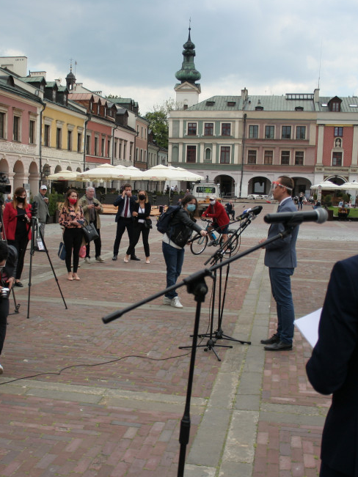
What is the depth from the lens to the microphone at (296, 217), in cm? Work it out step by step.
Opposite edges: (263, 218), (328, 215)
Real size across the line of sight ~ 31.7 cm
Apparent size = sqrt((328 - 263)**2 + (218 - 215)**2) = 65 px
Focal length ~ 550 px
Distance from the camera = focal length * real size / apparent size = 550 * 31.7 / 65 = 268.2 cm
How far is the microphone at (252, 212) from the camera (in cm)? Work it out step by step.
Opposite edges: (238, 216), (262, 209)
Real size across the line of sight ~ 28.2 cm
Apparent size = sqrt((262 - 238)**2 + (216 - 209)**2) = 25 px
Distance from the camera = focal length * real size / apparent size = 550 * 28.2 / 25 = 620.4 cm
